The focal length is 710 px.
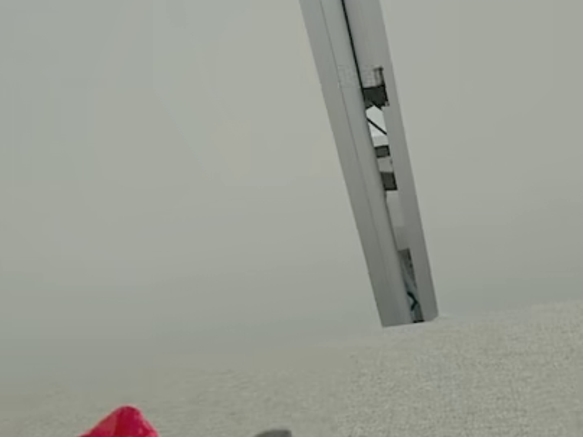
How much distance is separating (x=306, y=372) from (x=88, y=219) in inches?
17.51

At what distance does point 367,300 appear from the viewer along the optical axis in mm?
778

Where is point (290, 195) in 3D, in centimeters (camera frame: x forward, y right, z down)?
(75.7, 0.0, -2.1)

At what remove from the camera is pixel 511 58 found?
679 mm

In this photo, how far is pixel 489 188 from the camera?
72.2 cm

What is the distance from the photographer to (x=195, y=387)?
0.452 m

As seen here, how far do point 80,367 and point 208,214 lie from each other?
0.251 meters

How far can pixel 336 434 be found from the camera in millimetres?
343

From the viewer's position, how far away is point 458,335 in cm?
42.5

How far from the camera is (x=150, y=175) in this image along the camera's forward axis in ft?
2.549

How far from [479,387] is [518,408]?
0.032 m

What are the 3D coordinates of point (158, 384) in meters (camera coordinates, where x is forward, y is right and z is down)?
(0.476, -0.085, 0.108)

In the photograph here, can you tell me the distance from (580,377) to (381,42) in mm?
441

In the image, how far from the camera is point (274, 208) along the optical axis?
764 mm

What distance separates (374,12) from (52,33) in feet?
0.985

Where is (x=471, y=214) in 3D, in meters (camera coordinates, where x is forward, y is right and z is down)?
(0.734, 0.182, -0.005)

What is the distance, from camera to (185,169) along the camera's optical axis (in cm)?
76.8
